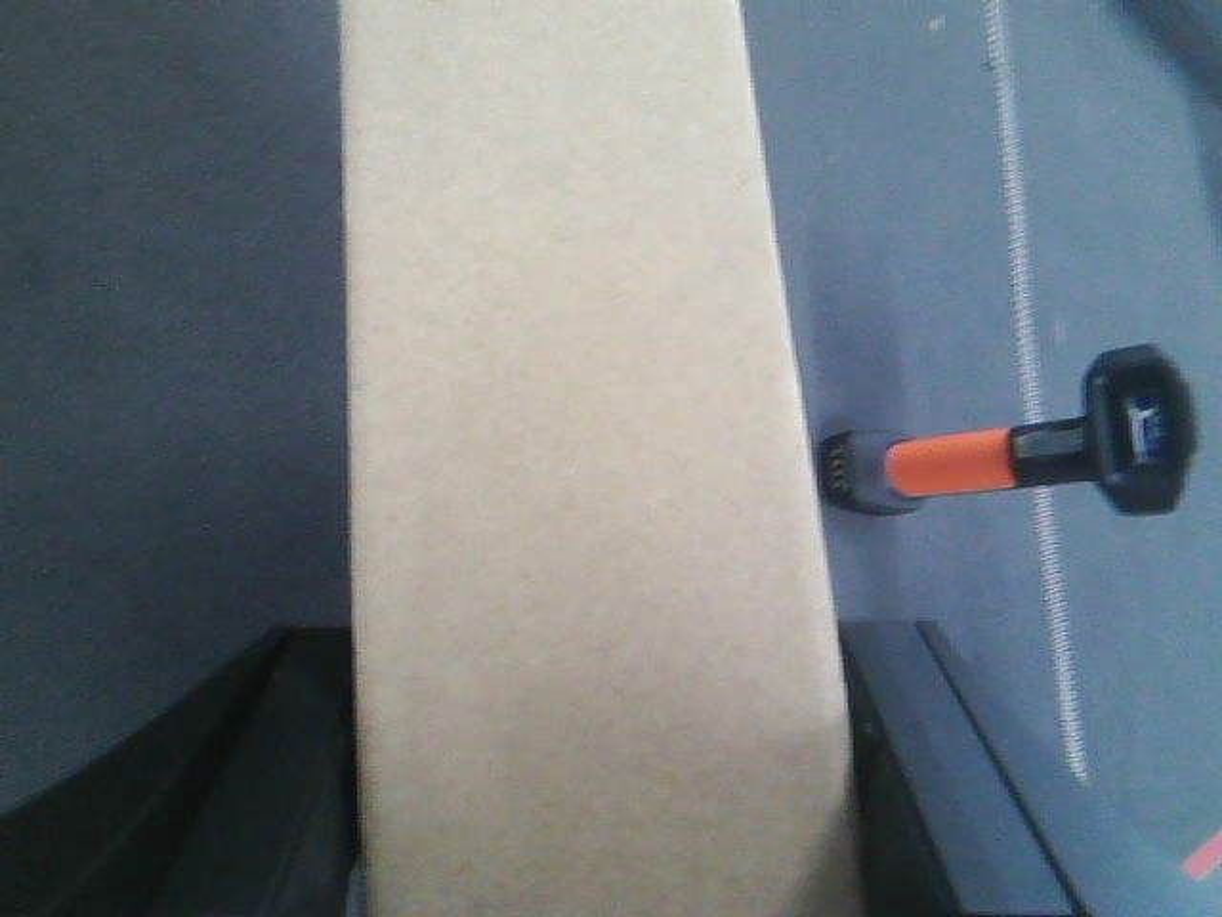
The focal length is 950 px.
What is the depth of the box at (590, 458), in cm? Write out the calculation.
Actual span ≈ 4.3 cm
Edge pixels: (352, 469), (808, 449)
Span in pixels = √((808 - 352)² + (469 - 449)²) = 456 px
Depth = focal length × actual span / span in pixels = 950 × 4.3 / 456 = 9.0 cm
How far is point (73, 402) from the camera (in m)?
0.23
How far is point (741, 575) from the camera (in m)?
0.09
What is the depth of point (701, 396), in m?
0.09
